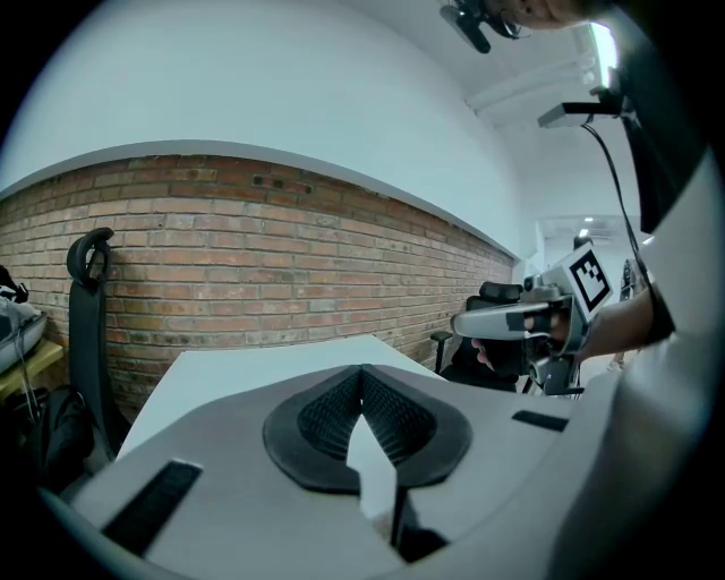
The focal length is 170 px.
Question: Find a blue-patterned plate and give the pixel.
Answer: Not in view

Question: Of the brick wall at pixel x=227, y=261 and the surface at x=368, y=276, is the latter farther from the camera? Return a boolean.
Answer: True

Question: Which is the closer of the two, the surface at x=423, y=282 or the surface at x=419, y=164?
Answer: The surface at x=419, y=164

